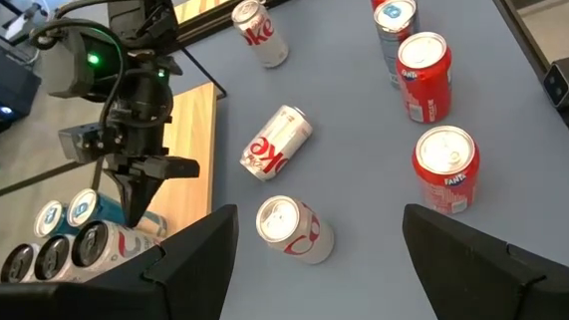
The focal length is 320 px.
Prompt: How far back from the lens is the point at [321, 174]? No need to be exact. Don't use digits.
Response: forty-nine centimetres

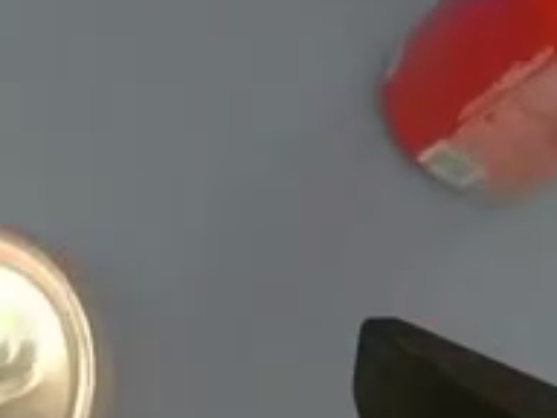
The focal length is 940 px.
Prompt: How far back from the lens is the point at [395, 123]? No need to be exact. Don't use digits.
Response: thirty-two centimetres

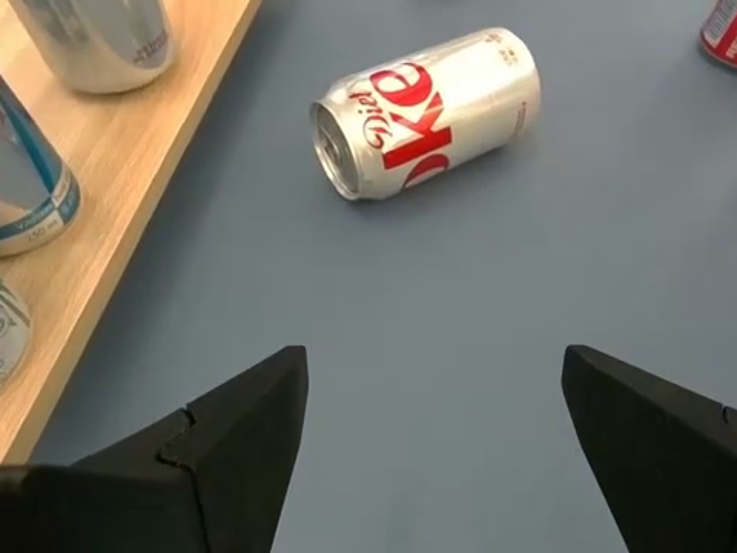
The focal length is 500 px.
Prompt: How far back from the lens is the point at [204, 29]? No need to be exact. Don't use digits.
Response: twenty-nine centimetres

